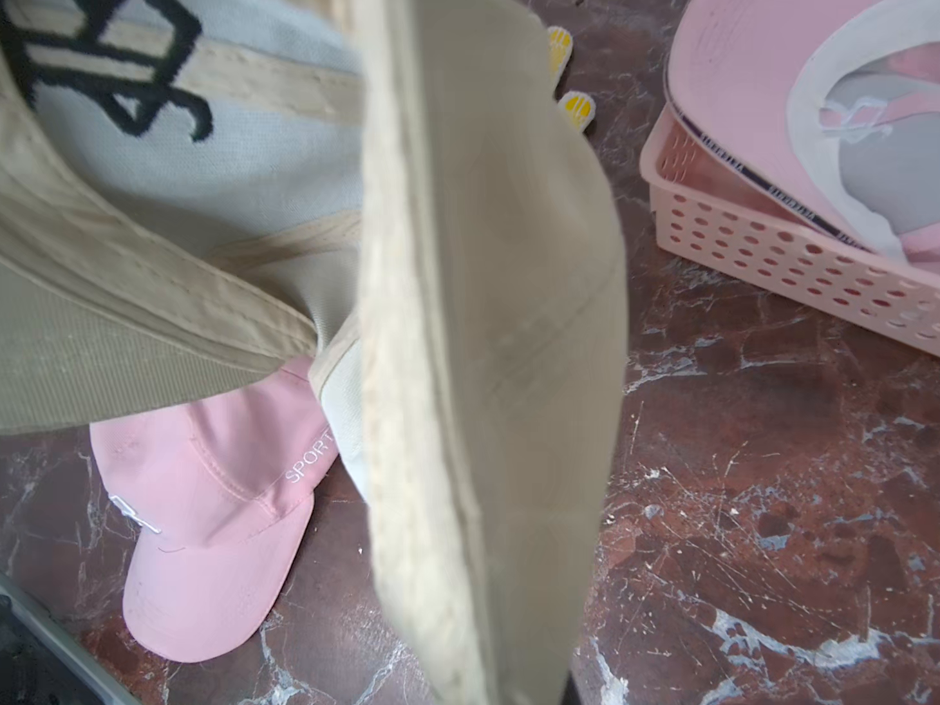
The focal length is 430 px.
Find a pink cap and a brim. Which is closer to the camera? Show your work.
Pink cap: pixel (215, 467), depth ≈ 27.4 cm
Brim: pixel (198, 595), depth ≈ 32.8 cm
Compare the depths: 27.4 < 32.8
Answer: pink cap
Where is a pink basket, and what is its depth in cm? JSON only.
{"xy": [760, 244], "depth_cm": 25.1}
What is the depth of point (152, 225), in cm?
13.2
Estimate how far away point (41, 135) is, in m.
0.103
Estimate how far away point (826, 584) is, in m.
0.252
